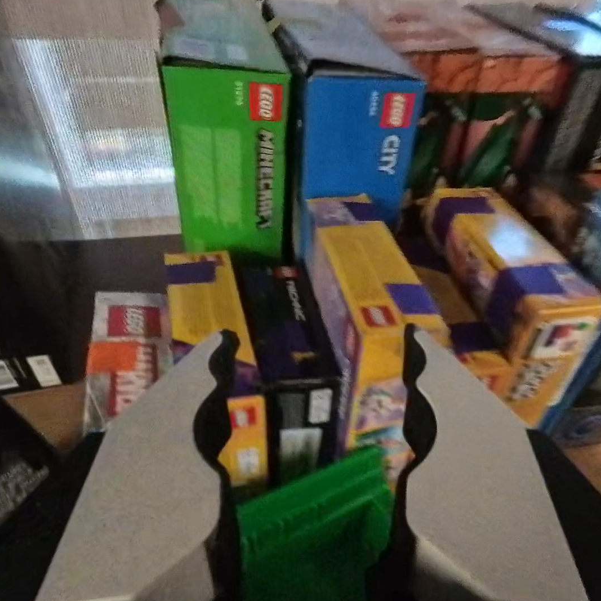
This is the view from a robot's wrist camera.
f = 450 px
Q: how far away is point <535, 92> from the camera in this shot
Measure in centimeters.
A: 37.1 centimeters
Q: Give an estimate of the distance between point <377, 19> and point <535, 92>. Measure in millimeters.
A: 144 millimeters
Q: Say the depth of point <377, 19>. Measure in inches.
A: 16.5 inches
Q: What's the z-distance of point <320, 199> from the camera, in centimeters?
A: 32.2 centimeters
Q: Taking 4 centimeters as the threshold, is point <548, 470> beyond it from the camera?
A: yes
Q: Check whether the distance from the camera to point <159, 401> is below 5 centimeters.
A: no
